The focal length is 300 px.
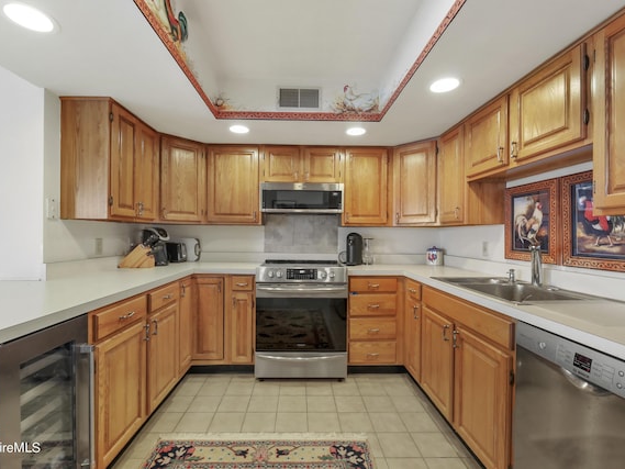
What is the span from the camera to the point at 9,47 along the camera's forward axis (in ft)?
4.52

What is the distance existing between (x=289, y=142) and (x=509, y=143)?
5.68ft

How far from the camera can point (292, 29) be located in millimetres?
1854

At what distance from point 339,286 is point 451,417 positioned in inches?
45.1

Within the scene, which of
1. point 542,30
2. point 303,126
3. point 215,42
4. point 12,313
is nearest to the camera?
point 12,313

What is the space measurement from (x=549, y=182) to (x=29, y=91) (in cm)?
316

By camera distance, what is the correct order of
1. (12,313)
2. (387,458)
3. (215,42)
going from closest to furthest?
(12,313) < (387,458) < (215,42)

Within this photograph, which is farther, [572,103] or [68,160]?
[68,160]

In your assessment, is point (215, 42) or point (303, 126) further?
point (303, 126)

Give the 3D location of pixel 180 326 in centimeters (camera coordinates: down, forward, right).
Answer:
(70, 225, -100)

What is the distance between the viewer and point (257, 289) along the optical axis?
2.48 metres

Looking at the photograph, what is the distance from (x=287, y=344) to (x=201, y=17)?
2.35m

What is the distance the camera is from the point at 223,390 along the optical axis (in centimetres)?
230

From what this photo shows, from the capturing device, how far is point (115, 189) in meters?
2.03

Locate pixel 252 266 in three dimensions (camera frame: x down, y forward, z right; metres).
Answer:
(0.28, 2.64, -0.54)

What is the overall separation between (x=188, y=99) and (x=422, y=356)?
240 cm

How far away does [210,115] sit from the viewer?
218 centimetres

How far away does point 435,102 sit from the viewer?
1.95 metres

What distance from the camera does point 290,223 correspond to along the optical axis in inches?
123

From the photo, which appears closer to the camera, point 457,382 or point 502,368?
point 502,368

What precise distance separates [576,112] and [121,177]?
8.56 feet

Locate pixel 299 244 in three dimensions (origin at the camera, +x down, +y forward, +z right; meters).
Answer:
(0.11, 3.14, -0.14)

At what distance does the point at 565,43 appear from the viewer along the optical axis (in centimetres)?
134
